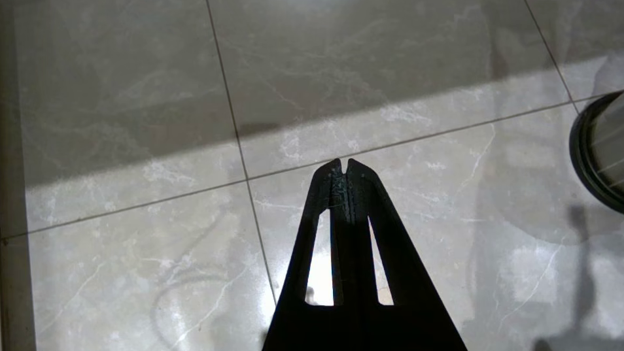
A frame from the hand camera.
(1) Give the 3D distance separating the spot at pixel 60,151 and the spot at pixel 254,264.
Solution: 397 millimetres or so.
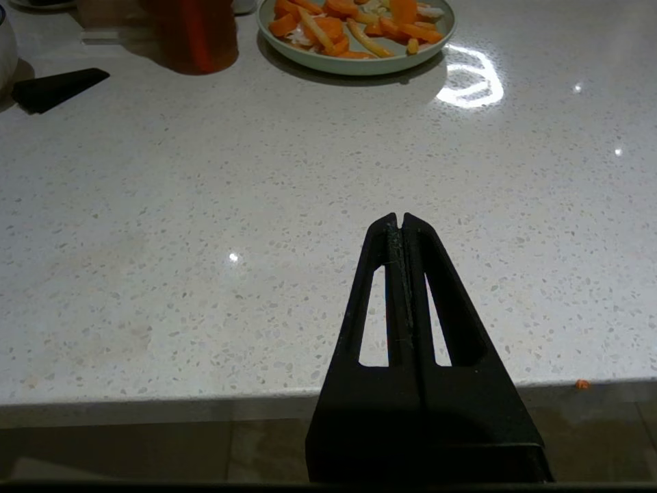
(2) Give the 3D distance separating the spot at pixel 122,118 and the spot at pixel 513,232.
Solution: 314 millimetres or so.
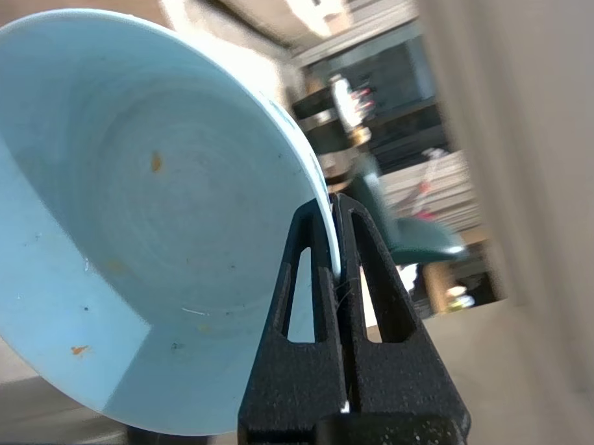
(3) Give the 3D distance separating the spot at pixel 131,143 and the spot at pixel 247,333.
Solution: 80 millimetres or so.
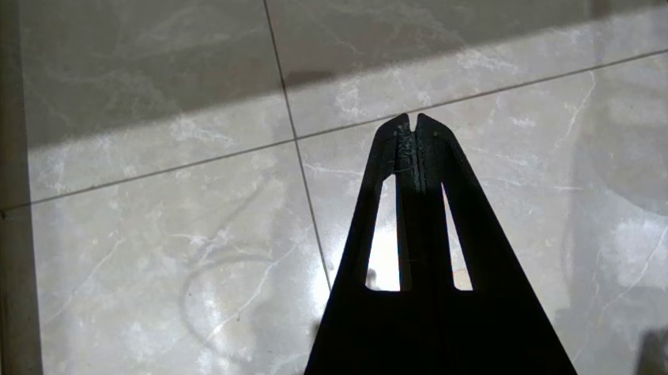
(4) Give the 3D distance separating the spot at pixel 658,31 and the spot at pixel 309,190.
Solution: 576 millimetres or so.
